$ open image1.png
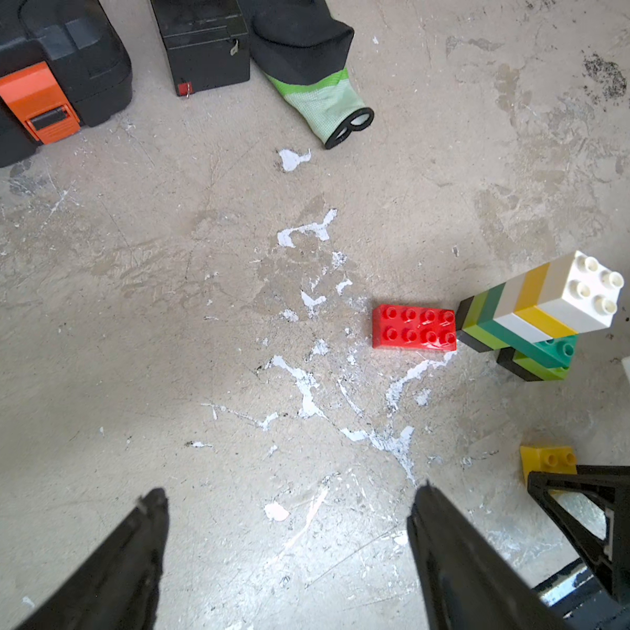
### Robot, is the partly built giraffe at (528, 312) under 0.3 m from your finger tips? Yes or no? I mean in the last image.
yes

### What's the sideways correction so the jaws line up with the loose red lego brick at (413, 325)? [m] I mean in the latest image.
right: 0.092 m

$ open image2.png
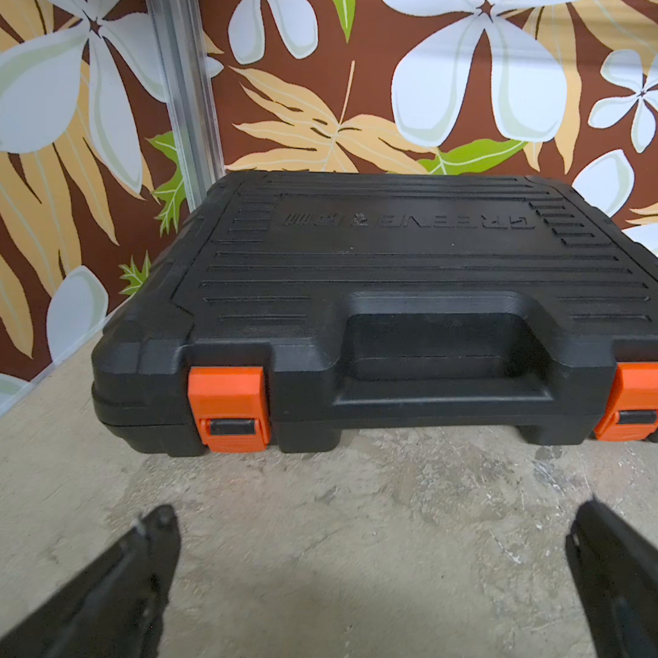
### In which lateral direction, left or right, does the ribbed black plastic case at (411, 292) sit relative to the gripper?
right

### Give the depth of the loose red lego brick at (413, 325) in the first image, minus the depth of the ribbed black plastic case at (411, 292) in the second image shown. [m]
0.038 m

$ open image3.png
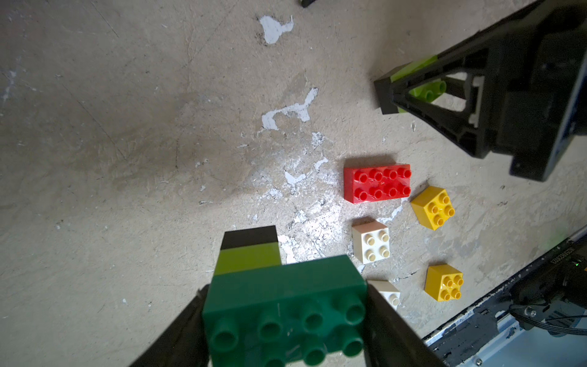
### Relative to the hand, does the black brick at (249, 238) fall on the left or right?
left

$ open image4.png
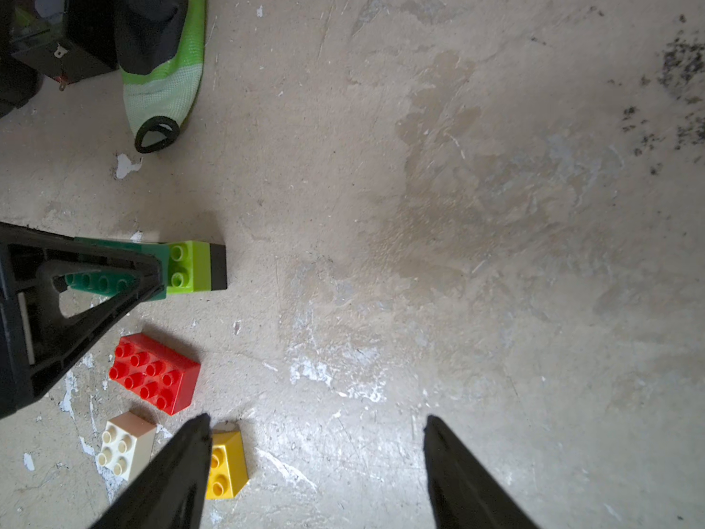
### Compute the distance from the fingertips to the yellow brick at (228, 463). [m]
about 0.152 m

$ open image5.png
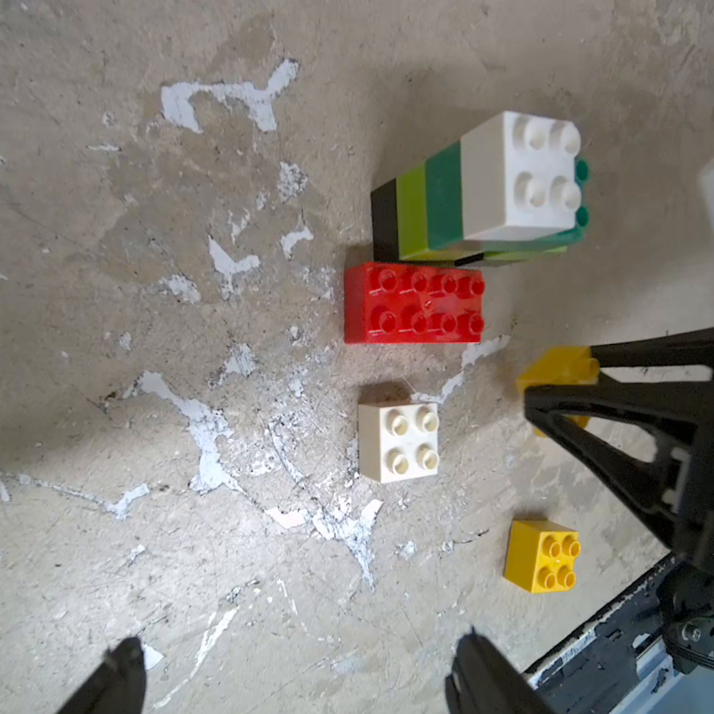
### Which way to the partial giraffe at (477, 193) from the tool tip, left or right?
right

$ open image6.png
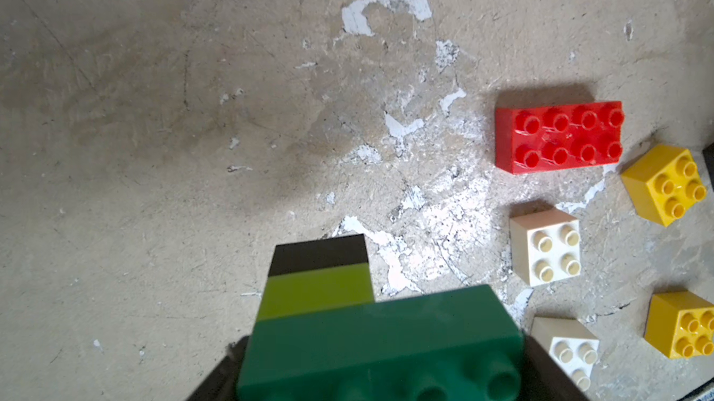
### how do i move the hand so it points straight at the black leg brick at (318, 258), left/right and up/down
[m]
left: 0.024 m; up: 0.006 m

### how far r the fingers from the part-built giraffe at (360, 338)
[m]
about 0.019 m

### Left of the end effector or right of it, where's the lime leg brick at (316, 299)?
left

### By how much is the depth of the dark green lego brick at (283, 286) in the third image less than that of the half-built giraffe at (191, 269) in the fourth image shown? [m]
0.127 m

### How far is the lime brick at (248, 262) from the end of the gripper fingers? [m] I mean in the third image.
about 0.025 m

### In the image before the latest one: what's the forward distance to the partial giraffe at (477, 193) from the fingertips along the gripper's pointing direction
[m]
about 0.105 m

